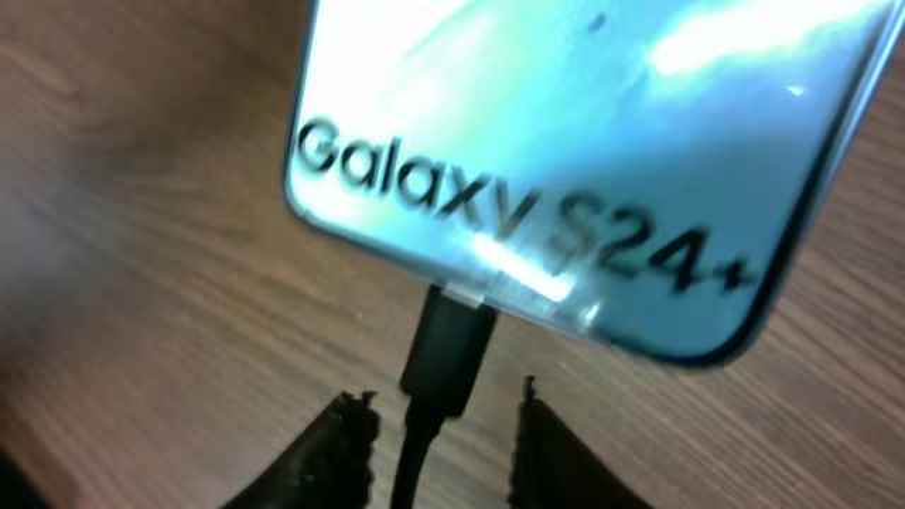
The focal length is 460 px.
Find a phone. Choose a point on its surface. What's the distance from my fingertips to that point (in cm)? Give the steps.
Where the fingertips would meet: at (447, 420), depth ≈ 9.5 cm
Phone: at (573, 153), depth ≈ 5.7 cm
Ahead = object depth - fingertip depth = 5.7 - 9.5 = -3.8 cm
Right of the fingertips ≈ 1.6 cm
Down from the fingertips ≈ -4.7 cm
Total distance = √(ahead² + right² + down²) = √((-3.8)² + 1.6² + (-4.7)²) = 6.3 cm
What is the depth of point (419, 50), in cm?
6.3
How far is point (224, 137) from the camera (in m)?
0.29
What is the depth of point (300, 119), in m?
0.07
